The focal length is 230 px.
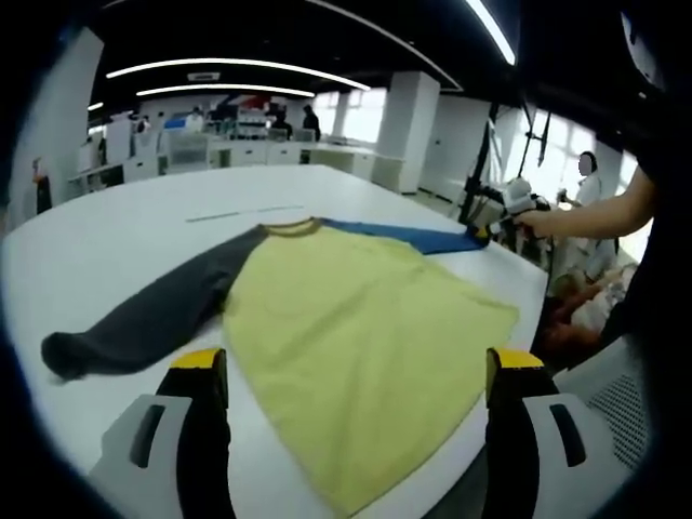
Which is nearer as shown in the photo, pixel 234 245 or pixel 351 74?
pixel 234 245

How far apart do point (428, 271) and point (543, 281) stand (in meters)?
0.36

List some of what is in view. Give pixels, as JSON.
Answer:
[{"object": "long grey sleeve", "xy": [141, 319]}]

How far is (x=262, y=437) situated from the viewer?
0.391 feet

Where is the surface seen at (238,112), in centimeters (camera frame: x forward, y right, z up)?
(440.9, -294.5, 356.4)

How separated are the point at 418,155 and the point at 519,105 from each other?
2483mm

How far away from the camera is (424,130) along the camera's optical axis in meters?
3.95

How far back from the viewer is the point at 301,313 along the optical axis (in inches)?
9.60

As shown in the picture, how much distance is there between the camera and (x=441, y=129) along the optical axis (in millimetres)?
4246

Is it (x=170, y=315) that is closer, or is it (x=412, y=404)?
(x=412, y=404)

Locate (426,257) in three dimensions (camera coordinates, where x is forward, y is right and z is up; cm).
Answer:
(41.7, 13.3, -0.6)

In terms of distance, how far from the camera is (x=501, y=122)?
129.11 inches

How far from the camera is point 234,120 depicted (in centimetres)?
441.2

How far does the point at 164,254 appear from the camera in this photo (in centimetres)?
28.0

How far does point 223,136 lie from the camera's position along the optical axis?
4.13 m

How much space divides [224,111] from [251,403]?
20.743ft

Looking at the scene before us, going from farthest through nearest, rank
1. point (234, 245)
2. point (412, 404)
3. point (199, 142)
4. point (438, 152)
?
point (438, 152) → point (199, 142) → point (234, 245) → point (412, 404)

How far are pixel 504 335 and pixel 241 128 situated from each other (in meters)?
6.09
